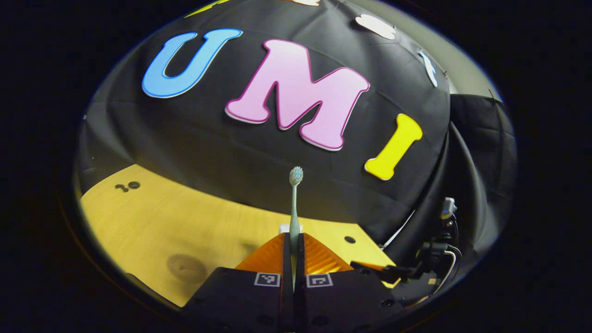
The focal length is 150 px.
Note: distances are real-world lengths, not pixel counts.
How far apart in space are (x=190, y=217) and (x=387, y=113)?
29.23 inches

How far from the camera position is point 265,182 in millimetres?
476

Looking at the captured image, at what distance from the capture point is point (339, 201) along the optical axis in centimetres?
55.3

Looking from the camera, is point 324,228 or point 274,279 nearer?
point 274,279

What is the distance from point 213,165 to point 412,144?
76.8 centimetres

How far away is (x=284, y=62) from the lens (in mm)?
299

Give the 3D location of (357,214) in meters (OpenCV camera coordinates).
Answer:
(0.284, 0.232, 0.604)

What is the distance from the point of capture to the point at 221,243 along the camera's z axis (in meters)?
0.297

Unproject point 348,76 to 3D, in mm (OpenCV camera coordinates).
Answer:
(164, -326, 345)

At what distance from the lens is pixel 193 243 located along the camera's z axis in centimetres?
24.6

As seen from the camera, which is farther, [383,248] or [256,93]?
[383,248]

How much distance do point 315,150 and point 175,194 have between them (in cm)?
49.9

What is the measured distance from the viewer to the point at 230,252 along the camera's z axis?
281mm

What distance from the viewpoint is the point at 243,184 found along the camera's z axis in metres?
0.466

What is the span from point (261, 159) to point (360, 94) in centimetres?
39.3

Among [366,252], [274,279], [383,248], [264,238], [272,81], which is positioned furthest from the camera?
[383,248]

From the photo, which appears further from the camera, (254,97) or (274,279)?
(254,97)

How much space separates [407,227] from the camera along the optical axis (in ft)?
1.863

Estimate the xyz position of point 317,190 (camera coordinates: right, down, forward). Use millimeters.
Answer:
(80, 82, 515)

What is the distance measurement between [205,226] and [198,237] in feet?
0.181

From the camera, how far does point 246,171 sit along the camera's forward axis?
1.460ft

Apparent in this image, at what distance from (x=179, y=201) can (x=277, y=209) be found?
0.355m

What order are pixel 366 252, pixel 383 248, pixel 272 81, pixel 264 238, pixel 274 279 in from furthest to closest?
pixel 383 248, pixel 366 252, pixel 264 238, pixel 272 81, pixel 274 279
